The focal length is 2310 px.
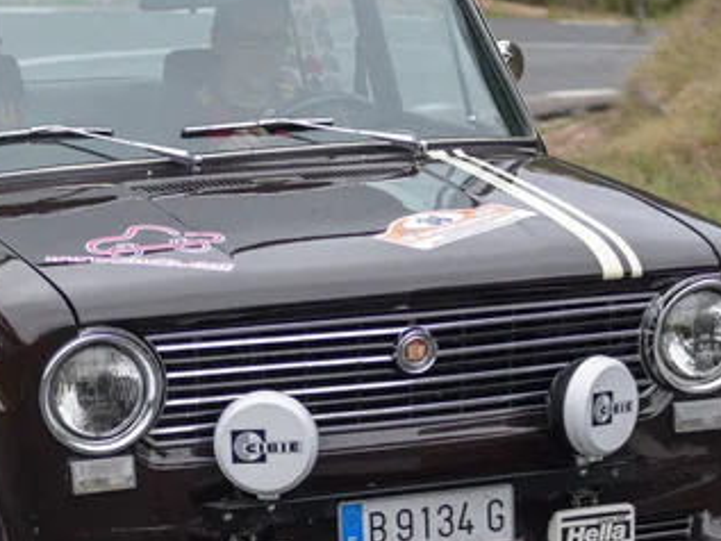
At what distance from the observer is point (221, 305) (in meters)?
4.91

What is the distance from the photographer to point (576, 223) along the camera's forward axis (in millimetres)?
5445

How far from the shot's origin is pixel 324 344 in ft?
16.4

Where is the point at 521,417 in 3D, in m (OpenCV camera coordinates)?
(0.36, 0.33, 5.16)

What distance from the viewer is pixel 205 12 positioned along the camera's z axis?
6.42 metres

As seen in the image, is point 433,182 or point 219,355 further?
point 433,182

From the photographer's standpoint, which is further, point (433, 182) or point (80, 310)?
point (433, 182)

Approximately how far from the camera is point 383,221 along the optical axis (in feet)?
17.7

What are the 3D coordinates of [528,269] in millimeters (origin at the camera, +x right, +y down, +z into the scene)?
(375, -3, 5157)

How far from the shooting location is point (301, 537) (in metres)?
5.02

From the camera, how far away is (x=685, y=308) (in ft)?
17.3

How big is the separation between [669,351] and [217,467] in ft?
3.59

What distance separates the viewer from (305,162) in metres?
6.07

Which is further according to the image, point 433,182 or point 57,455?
point 433,182

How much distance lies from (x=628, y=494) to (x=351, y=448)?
70 cm

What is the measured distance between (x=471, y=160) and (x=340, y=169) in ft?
1.28

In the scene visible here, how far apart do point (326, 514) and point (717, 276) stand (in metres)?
1.07

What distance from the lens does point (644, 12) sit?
32326 millimetres

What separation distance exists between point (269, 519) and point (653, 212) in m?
1.30

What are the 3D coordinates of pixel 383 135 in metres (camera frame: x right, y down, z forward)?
(0.06, -0.36, 6.22)

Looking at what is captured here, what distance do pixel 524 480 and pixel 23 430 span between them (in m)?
1.12
